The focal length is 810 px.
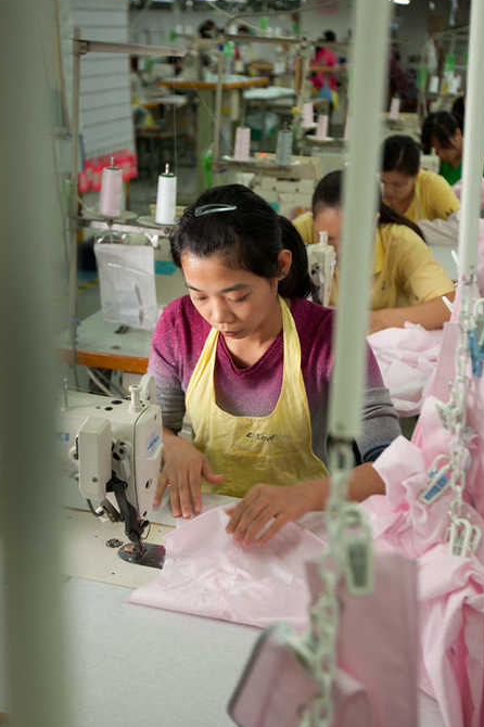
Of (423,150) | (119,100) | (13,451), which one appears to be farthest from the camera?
(119,100)

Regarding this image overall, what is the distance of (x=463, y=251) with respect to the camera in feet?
4.09

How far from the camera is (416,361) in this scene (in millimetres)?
2749

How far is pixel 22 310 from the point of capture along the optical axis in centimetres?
36

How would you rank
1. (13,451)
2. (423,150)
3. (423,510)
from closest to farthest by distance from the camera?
(13,451), (423,510), (423,150)

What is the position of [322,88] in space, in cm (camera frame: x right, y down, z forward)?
(105, -356, 1034)

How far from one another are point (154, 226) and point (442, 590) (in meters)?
2.12

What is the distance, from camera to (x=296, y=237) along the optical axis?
202 centimetres

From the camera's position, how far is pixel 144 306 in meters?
2.94

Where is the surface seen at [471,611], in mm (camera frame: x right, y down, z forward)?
(313, 337, 1126)

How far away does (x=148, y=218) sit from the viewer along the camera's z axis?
3.13 metres

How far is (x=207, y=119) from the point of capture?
9847mm

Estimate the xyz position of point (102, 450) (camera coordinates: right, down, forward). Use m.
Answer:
(-0.27, 0.17, 1.58)

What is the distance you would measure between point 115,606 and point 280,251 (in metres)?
0.84

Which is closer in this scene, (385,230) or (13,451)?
(13,451)

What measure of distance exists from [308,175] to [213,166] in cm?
56

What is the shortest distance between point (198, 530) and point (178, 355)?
57 centimetres

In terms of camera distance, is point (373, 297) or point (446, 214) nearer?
point (373, 297)

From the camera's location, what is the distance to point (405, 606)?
678mm

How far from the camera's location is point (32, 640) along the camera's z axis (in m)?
0.41

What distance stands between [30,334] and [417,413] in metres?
2.33

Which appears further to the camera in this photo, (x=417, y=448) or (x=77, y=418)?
(x=77, y=418)

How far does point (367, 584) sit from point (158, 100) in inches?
441
